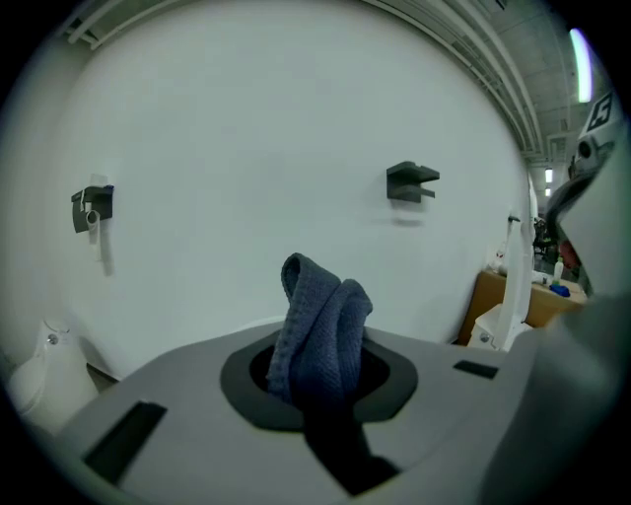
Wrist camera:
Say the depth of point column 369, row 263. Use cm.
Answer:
46.4 cm.
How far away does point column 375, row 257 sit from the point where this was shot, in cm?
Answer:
46.6 cm from the camera.
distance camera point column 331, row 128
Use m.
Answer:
Point column 331, row 128 sits about 0.368 m away.
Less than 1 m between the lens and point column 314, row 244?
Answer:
yes
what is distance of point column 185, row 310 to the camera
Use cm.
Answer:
The depth is 35.5 cm.
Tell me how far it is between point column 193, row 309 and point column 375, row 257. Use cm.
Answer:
About 59.3 cm, straight-line.
